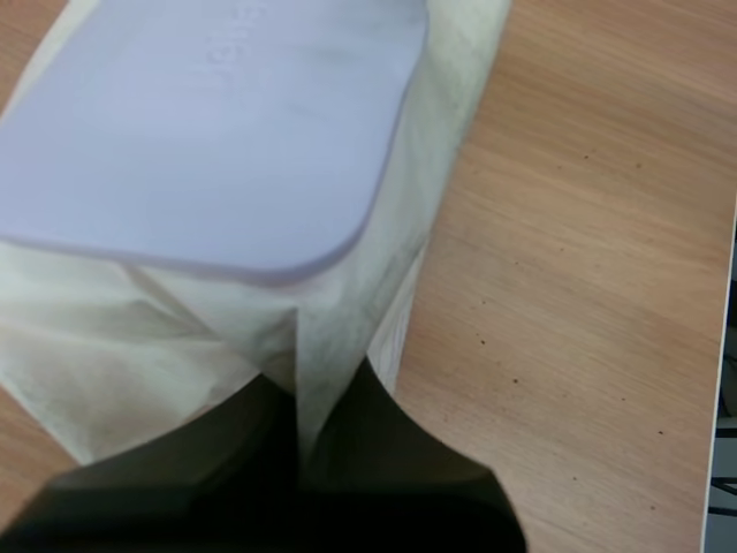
Camera distance of the point at (627,180)? Give it in millimetres. Depth: 198 mm.
Can you estimate how far the point at (648,221) is from the point at (627,180)? Give it in millimetres. roughly 21 mm
Tell me the distance from the viewpoint to the point at (425,317). Give it in millimetres. Approximately 159 mm.
How far into the scene is the point at (492,384), counting from the camera? Give it in millimetres. Roughly 153 mm.
